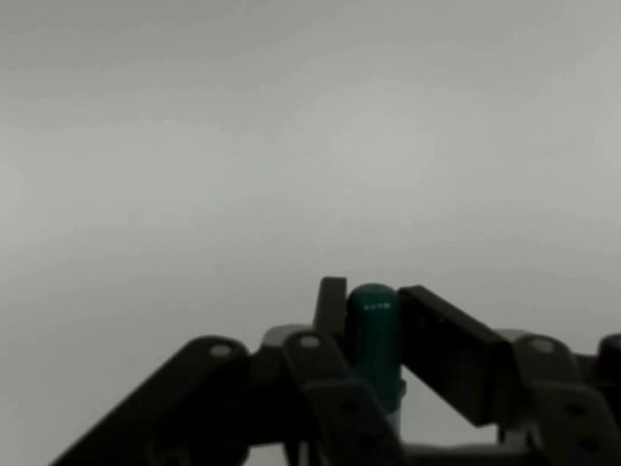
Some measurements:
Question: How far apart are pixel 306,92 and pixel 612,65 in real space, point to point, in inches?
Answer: About 6.5 in

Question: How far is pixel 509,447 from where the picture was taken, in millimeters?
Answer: About 102 mm

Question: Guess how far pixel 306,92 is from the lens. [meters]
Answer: About 0.322 m

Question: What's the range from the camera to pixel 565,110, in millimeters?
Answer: About 328 mm

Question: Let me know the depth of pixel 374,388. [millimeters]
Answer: About 158 mm

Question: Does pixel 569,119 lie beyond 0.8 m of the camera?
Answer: No

